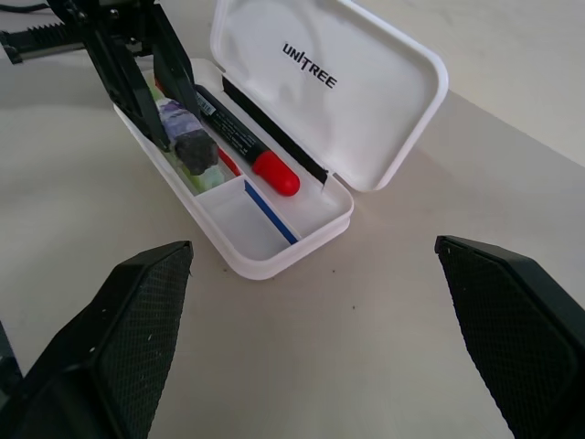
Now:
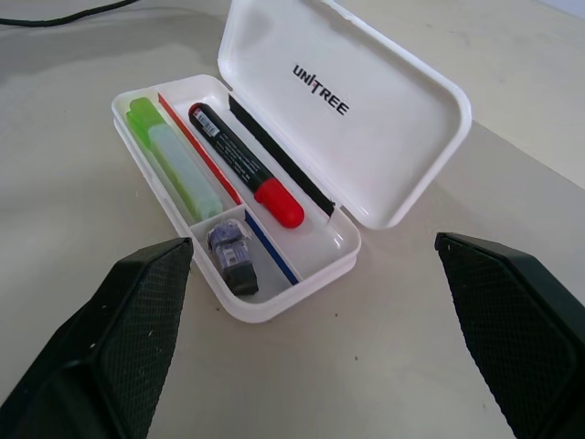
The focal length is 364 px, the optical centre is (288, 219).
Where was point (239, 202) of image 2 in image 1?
[239, 173]
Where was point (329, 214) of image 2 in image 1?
[323, 181]
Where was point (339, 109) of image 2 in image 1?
[328, 83]
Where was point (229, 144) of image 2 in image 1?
[226, 122]
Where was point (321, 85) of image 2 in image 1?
[310, 61]
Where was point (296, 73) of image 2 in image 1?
[286, 51]
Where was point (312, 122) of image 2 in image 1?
[302, 96]
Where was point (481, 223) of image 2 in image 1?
[462, 186]
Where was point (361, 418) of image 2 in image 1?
[359, 356]
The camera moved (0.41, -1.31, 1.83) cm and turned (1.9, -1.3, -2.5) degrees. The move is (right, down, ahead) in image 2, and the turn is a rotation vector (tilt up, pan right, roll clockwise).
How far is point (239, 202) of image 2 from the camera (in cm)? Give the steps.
In image 1: (239, 173)
Lens distortion: small
With the camera's turn undone = (239, 173) rotated by (-1.9, 1.3, 2.5) degrees = (249, 183)
Parallax in y = 183 - 202 = -19 px
Pixels from centre = 183 - 219 = -36 px
Depth = (focal length * move down - pixels from centre * move ahead) / parallax = (364 * (-1.31) - (-36) * 1.83) / (-19) = (-476.84 - (-65.88)) / (-19) = -410.96 / (-19) = 21.6 cm
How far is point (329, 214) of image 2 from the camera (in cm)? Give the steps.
In image 1: (323, 181)
Lens distortion: small
With the camera's turn undone = (323, 181) rotated by (-1.9, 1.3, 2.5) degrees = (333, 195)
Parallax in y = 195 - 214 = -19 px
Pixels from centre = 195 - 219 = -24 px
Depth = (focal length * move down - pixels from centre * move ahead) / parallax = (364 * (-1.31) - (-24) * 1.83) / (-19) = (-476.84 - (-43.92)) / (-19) = -432.92 / (-19) = 22.8 cm
